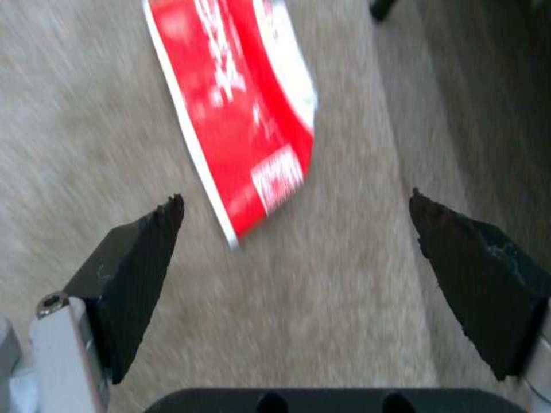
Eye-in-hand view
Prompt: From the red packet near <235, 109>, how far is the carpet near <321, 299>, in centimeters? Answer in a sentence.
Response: They're about 14.1 cm apart.

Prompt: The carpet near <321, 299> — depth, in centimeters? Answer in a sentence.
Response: It's roughly 24.3 cm from the lens.

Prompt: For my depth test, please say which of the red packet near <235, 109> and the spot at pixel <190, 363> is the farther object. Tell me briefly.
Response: Looks like the red packet near <235, 109>.

